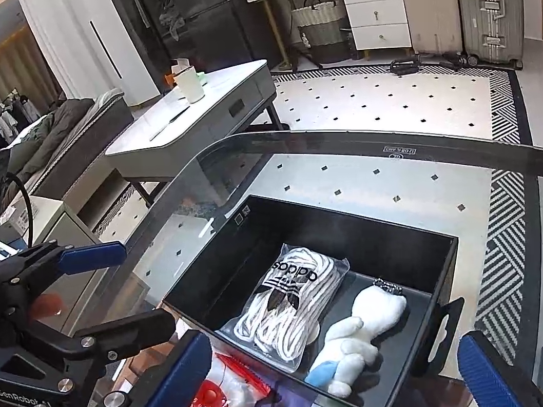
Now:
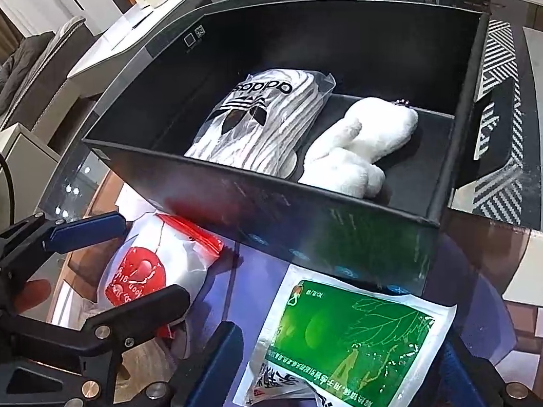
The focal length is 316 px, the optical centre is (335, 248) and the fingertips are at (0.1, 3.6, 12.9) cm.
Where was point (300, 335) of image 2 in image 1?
out of view
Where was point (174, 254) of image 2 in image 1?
[234, 391]
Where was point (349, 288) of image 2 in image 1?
out of view
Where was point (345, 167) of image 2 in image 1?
[349, 354]
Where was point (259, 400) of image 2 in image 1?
out of view
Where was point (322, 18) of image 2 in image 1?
[341, 221]
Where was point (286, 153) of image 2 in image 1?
[313, 324]
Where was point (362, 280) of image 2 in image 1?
out of view
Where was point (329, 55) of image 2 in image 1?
[346, 244]
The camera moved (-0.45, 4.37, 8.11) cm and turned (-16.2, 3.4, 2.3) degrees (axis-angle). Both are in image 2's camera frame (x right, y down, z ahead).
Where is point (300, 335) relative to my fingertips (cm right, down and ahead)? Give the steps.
Same point in image 1: out of view, so can't triangulate
Depth by eye ≈ 11.8 cm
Right of the camera ≈ -1.3 cm
Down from the camera ≈ 3.4 cm
Offset = (right, down, depth) - fingertips = (-1.3, 3.4, 11.8) - (0.1, 3.6, 12.9) = (-1.4, -0.2, -1.1) cm
Between the fingers? yes
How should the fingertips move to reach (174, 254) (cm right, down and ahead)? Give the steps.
Same point in image 1: (234, 391)
Lens distortion: large, but it has little effect on this depth
Without the rotation = (234, 391) rotated by (16.2, -3.4, -2.3) degrees = (226, 299)
Shift in x = 226 - 174 = 52 px
Pixels from centre = 226 - 335 = -109 px
Depth = (focal length × move right - pixels from centre × move ahead) / shift = (316 × (-0.45) - (-109) × 8.11) / 52 = (-142.2 - (-883.99)) / 52 = 741.79 / 52 = 14.3 cm
Right of the camera ≈ -8.0 cm
Down from the camera ≈ 0.3 cm
Offset = (right, down, depth) - fingertips = (-8.0, 0.3, 14.3) - (0.1, 3.6, 12.9) = (-8.1, -3.3, 1.4) cm
Between the fingers? no
